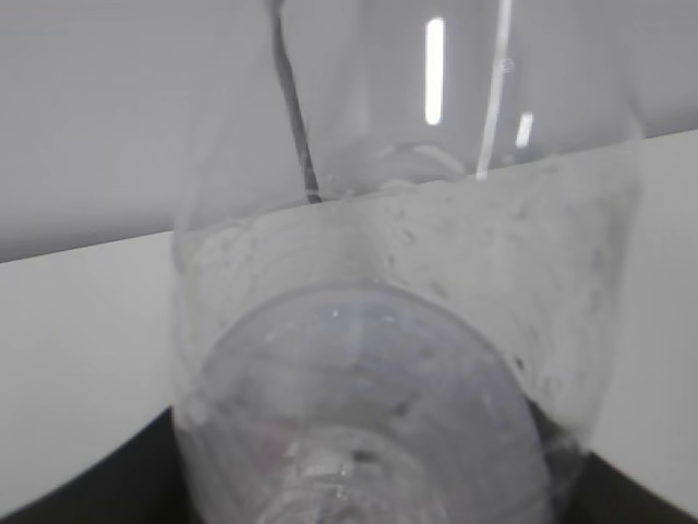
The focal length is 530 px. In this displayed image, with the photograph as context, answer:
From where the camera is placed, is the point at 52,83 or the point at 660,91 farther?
the point at 660,91

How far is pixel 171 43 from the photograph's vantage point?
0.282 metres

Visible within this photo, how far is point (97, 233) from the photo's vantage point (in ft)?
1.225

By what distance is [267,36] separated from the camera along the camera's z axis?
0.289 metres

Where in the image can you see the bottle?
(381,360)

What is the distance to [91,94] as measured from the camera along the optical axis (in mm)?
297

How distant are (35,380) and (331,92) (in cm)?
23.5

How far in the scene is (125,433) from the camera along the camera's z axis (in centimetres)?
27.4

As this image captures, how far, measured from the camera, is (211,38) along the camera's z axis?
0.284m

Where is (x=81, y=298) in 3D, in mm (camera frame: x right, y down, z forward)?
(-169, 34, 340)

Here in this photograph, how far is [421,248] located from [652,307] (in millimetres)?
126

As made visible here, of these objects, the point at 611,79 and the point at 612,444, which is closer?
the point at 612,444

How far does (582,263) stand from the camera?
1.011ft

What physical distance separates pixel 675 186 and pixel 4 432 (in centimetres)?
41.2

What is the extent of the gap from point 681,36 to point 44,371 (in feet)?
1.407

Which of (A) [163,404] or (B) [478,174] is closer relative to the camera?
(A) [163,404]

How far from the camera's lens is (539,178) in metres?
0.356

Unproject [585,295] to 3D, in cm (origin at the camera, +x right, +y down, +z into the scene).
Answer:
(12.8, 2.8, 29.4)
